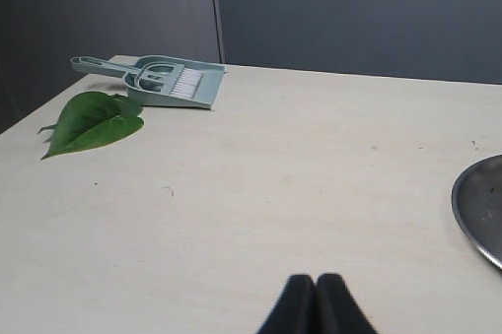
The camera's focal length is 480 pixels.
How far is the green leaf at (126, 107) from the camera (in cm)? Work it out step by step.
True span ≈ 3.2 cm
Endpoints: (114, 101), (139, 113)
Span in the image = √((139 - 114)² + (113 - 101)²) = 28 px
Distance from the camera = focal length · true span / span in the image = 480 · 3.2 / 28 = 54.9 cm
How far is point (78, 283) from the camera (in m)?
0.356
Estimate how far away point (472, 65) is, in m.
0.927
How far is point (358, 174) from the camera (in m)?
0.477
